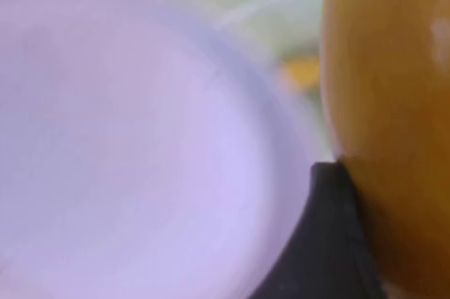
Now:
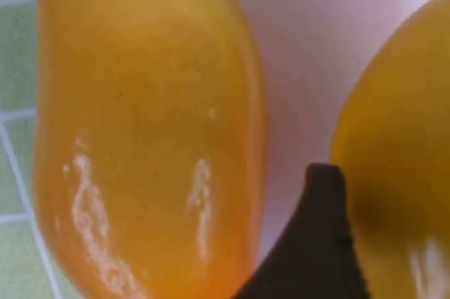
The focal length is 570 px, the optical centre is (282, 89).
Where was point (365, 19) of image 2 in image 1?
[87, 147]
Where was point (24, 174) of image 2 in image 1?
out of view
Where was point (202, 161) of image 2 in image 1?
out of view
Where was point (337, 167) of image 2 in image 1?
on the gripper
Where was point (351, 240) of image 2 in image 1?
on the gripper
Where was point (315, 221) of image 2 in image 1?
on the gripper
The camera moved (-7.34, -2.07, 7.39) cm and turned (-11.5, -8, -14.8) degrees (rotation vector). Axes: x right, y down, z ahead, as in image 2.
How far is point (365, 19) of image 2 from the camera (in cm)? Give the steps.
Same point in image 1: (87, 147)
Lens distortion: small
Without the rotation = (87, 147) rotated by (11.5, 8, 14.8) degrees = (177, -7)
Shift in x = 177 - 365 = -188 px
Pixels from centre = 177 - 282 = -105 px
Depth = (focal length · move right - pixels from centre · move ahead) / shift = (570 · (-7.34) - (-105) · 7.39) / (-188) = (-4183.8 - (-775.95)) / (-188) = -3407.85 / (-188) = 18.1 cm
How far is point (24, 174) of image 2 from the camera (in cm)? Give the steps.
Same point in image 1: out of view, so can't triangulate
Depth by eye ≈ 21.7 cm
